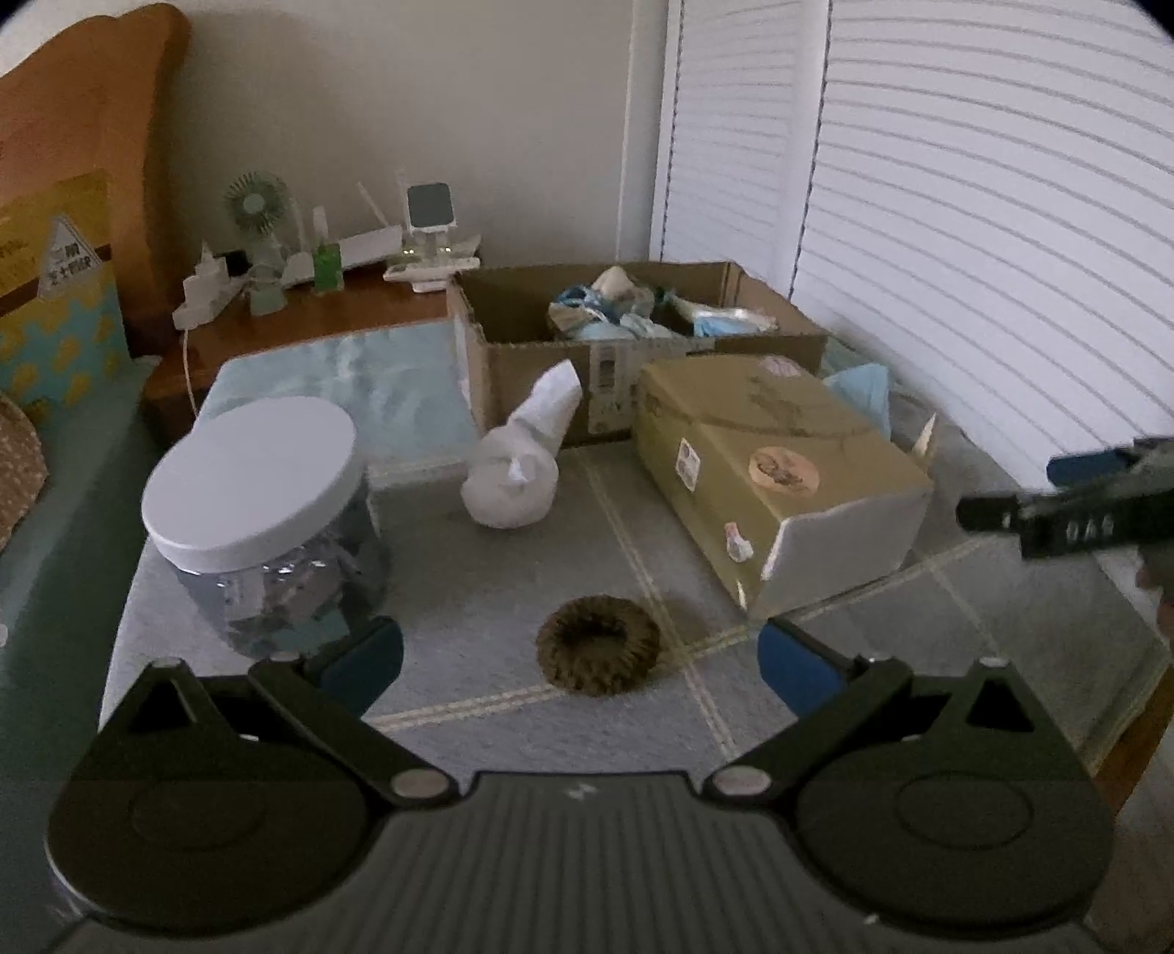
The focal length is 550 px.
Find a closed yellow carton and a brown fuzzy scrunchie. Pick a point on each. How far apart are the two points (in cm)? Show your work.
Closed yellow carton: at (771, 470), depth ≈ 20.5 cm
Brown fuzzy scrunchie: at (599, 644), depth ≈ 21.0 cm
Gap across the image ≈ 9.6 cm
Depth gap = 21.0 − 20.5 = 0.5 cm
Total distance = √(gap across the image² + depth gap²) = √(9.6² + 0.5²) = 9.6 cm
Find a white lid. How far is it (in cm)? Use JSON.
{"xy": [257, 514], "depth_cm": 16.6}
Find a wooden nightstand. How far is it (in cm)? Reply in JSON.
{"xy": [309, 316], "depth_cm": 63.6}
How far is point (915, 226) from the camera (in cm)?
37.4
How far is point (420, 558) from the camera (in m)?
0.248
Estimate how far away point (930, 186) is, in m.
0.342
